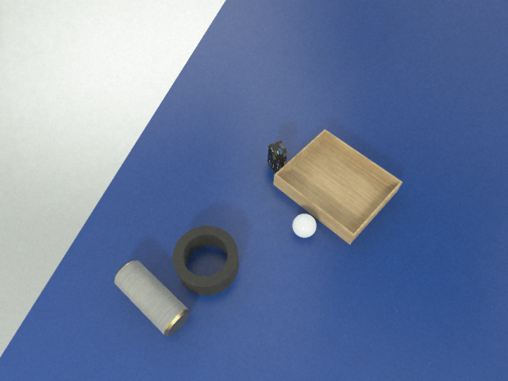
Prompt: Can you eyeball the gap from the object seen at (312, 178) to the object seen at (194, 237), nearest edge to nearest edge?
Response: 6.1 inches

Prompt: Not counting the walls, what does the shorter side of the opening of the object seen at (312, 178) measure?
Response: 6.0 inches

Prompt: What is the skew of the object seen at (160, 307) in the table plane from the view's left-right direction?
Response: 42 degrees

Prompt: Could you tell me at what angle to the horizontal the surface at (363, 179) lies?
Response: 0 degrees

